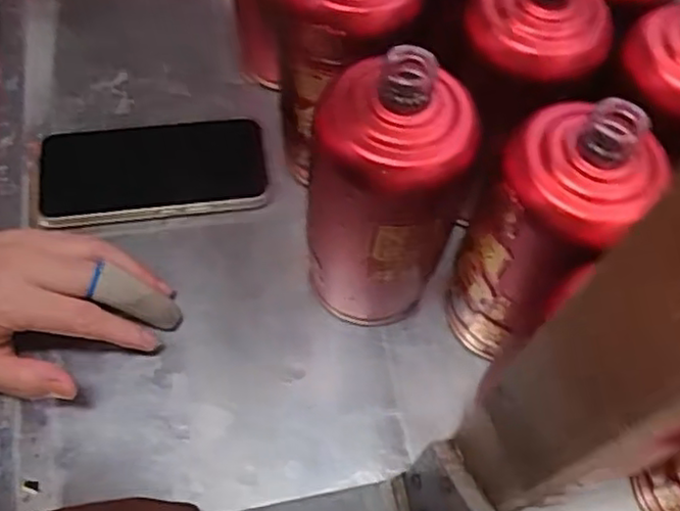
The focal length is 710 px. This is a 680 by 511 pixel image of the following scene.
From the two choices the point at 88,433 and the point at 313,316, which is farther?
the point at 313,316

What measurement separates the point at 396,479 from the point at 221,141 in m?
0.26

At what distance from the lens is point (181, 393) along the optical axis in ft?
1.39

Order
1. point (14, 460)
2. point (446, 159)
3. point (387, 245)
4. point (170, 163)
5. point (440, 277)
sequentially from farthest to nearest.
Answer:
point (170, 163) > point (440, 277) > point (14, 460) > point (387, 245) > point (446, 159)

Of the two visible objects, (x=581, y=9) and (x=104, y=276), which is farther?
(x=104, y=276)

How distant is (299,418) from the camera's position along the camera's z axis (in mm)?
420

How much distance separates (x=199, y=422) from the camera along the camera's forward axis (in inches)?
16.40

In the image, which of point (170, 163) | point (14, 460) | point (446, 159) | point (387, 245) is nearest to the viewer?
point (446, 159)

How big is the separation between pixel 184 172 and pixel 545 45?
0.26m

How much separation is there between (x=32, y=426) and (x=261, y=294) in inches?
6.08

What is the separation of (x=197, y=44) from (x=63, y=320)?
0.25 metres

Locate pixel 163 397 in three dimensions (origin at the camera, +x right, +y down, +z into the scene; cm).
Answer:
(-10.5, 8.5, 42.2)

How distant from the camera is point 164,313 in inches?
16.96

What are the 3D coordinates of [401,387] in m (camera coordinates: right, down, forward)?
(0.038, 0.081, 0.432)

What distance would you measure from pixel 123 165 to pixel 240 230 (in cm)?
9.5

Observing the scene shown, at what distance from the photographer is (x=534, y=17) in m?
0.36

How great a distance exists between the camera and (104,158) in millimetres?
491

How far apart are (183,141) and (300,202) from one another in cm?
9.5

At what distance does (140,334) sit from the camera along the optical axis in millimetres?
414

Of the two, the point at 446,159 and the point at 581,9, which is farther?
the point at 581,9

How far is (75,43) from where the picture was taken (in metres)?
0.54

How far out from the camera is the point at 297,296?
0.46m

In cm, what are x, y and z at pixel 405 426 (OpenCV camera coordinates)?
(3.9, 10.2, 42.2)
